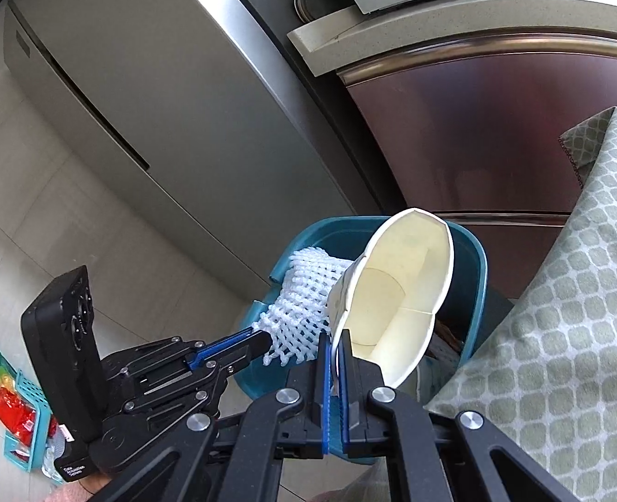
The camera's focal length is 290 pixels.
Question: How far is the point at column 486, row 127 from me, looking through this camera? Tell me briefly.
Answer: In camera coordinates, the point at column 486, row 127 has a depth of 322 mm.

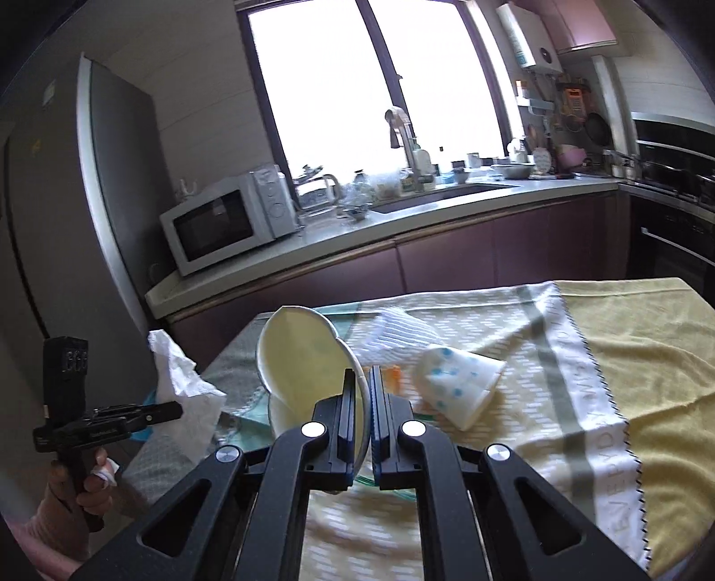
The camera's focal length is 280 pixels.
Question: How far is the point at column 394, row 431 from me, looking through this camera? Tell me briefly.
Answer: In camera coordinates, the point at column 394, row 431 has a depth of 81 mm.

